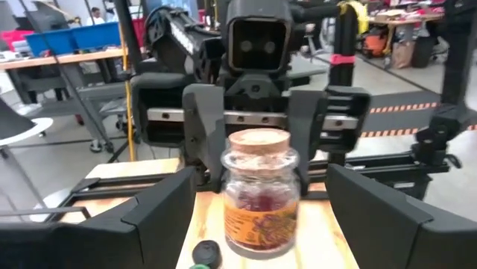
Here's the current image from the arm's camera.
If the image gets a direction arrow showing which way the gripper must move to reach the dark lid, does it point left or right? Answer: Left.
With only the camera's flash as light, would the jar receive more flash light than the dark lid? Answer: Yes.
Moving your eyes upward from the bottom of the picture, which do you hit first: the dark lid or the jar? Answer: The dark lid.
Which of the gripper's sides, left or right, faces the dark lid from the wrist camera's view? Answer: Left.
With scissors working down from the picture's top, which of the jar or the dark lid do they reach first? Answer: The jar.
